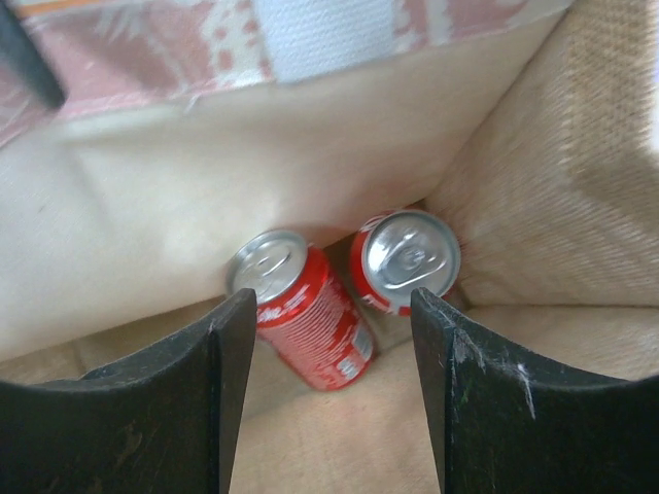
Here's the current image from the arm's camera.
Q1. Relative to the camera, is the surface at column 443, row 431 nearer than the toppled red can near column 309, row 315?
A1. Yes.

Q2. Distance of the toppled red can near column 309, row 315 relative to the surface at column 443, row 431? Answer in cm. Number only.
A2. 13.0

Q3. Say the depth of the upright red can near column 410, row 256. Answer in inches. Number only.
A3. 8.8

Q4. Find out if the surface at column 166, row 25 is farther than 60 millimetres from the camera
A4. Yes.

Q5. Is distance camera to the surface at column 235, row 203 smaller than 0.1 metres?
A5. No.

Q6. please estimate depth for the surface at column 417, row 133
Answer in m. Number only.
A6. 0.189

